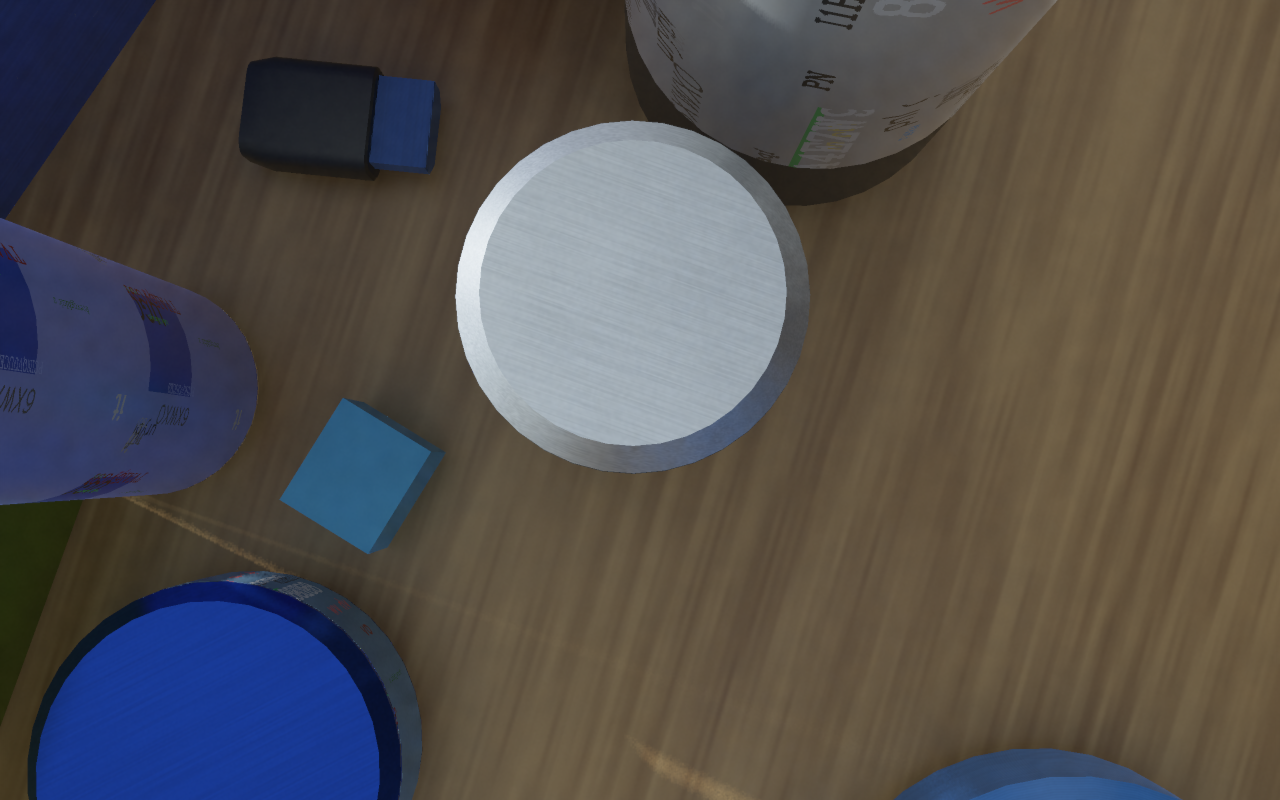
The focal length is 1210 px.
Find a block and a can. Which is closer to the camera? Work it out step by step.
Block: pixel (362, 476), depth ≈ 28.7 cm
Can: pixel (632, 297), depth ≈ 17.7 cm
Comparison: 17.7 < 28.7
Answer: can
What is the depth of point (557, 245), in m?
0.18
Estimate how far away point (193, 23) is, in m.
0.32
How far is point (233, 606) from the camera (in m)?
0.27
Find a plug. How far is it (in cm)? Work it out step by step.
Location: (337, 119)
Endpoints: (242, 110), (438, 130)
Size in the image = √((438 − 242)² + (130 − 110)²) = 197 px
True size ≈ 4.8 cm
Depth = focal length × true size ÷ size in the image = 1210 × 4.8 ÷ 197 = 29.5 cm
